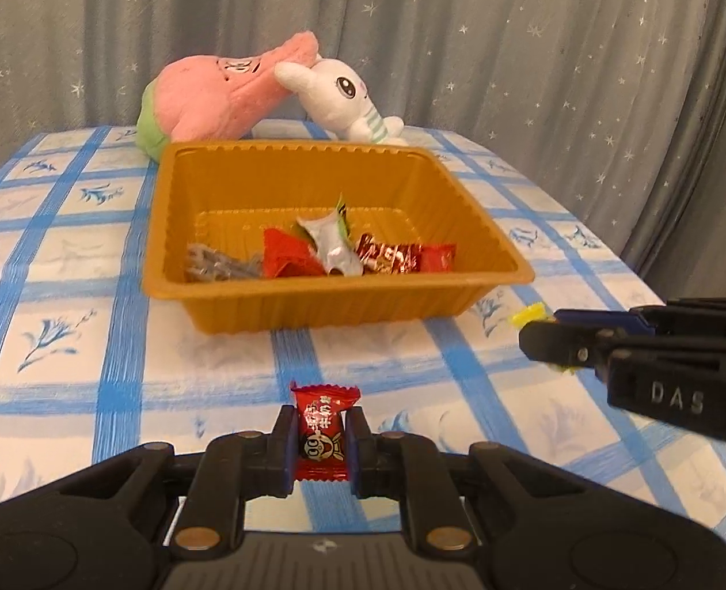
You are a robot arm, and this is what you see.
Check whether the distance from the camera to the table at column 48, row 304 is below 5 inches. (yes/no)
no
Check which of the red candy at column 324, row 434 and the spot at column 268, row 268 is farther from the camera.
spot at column 268, row 268
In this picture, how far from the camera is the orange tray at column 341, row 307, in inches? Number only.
11.2
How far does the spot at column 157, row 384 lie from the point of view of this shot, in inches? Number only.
9.4
